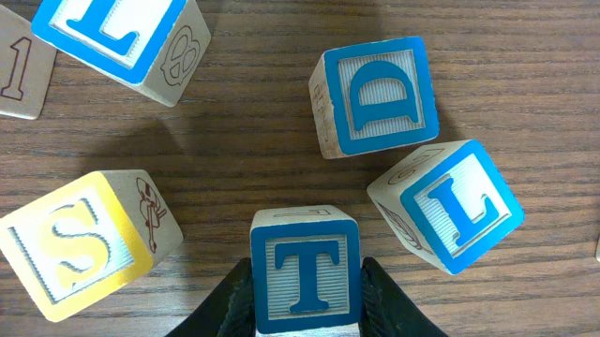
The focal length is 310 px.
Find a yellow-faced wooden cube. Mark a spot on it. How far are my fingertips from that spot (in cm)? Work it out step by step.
Where the fingertips would meet: pixel (298, 276), depth ~ 9.5 cm
Yellow-faced wooden cube: pixel (88, 238), depth ~ 7.8 cm
Ahead = object depth - fingertip depth = 7.8 - 9.5 = -1.7 cm
Right of the fingertips ~ -5.4 cm
Down from the fingertips ~ -1.6 cm
Total distance = sqrt(ahead**2 + right**2 + down**2) = sqrt((-1.7)**2 + (-5.4)**2 + (-1.6)**2) = 5.9 cm
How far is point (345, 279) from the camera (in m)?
0.083
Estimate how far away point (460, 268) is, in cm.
8.9
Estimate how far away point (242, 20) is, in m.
0.111
